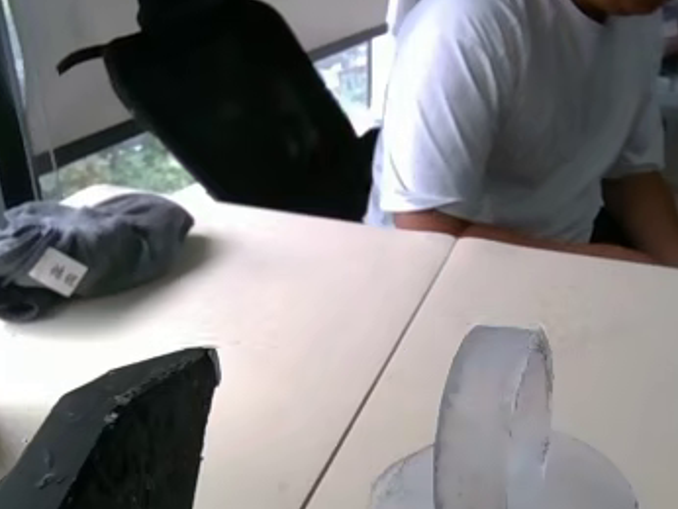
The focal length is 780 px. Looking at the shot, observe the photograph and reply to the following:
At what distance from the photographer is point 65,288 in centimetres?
54.5

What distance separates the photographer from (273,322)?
0.56 metres

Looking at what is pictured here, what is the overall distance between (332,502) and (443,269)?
291mm

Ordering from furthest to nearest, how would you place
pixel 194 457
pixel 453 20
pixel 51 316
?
pixel 453 20 → pixel 51 316 → pixel 194 457

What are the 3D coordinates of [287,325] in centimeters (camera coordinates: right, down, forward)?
(-3.7, 5.2, 55.3)

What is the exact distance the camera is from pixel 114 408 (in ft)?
0.25

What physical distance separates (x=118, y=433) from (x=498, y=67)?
883 mm

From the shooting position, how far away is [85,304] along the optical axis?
576mm

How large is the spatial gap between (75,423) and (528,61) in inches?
36.02

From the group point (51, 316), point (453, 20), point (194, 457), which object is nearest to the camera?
point (194, 457)

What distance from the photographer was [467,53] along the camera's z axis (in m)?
0.90

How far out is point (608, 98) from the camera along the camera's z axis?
3.351 feet

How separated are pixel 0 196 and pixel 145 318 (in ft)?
1.68

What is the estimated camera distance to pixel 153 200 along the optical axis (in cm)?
64.3

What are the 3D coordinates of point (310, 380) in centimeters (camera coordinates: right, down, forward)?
(-1.8, 8.1, 49.1)

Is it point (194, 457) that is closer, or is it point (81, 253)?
point (194, 457)

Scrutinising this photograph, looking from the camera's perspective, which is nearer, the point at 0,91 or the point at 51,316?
the point at 51,316

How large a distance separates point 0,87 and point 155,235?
1.496 ft

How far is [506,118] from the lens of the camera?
928 millimetres

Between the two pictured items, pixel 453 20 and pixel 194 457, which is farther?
pixel 453 20

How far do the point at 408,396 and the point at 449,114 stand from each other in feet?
1.63

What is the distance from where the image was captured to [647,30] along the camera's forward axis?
1.04m

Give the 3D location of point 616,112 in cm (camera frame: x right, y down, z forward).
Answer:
(37.5, -19.3, 104.1)
